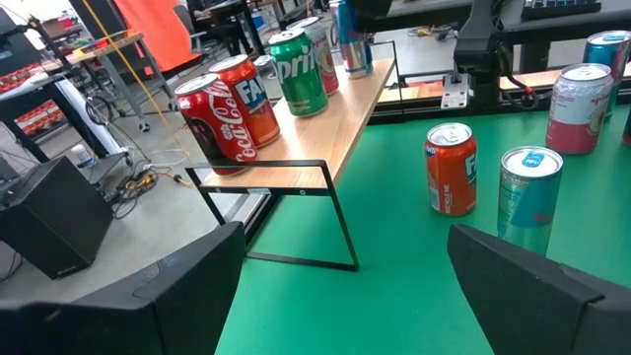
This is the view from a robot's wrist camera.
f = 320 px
Question: I'm curious how wide the red cola can at pixel (x=207, y=103) is.
Answer: 0.063 m.

Question: I'm curious how wide the green soda can at pixel (x=292, y=47) is.
Answer: 0.061 m.

Question: How far from the camera would you say the red cola can at pixel (x=207, y=103) is?
Answer: 0.364 m.

